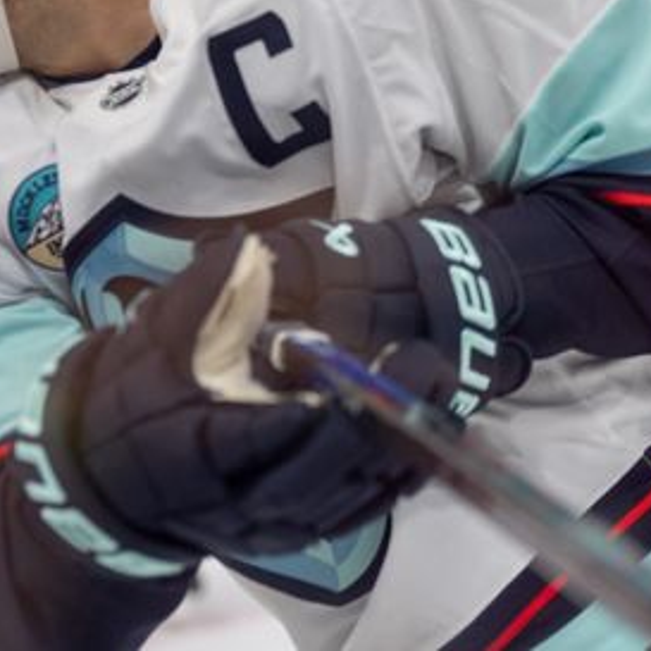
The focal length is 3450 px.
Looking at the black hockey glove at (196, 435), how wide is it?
~0.7 ft.
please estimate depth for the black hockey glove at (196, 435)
~7.1 ft.
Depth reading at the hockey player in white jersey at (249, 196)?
~8.0 ft.
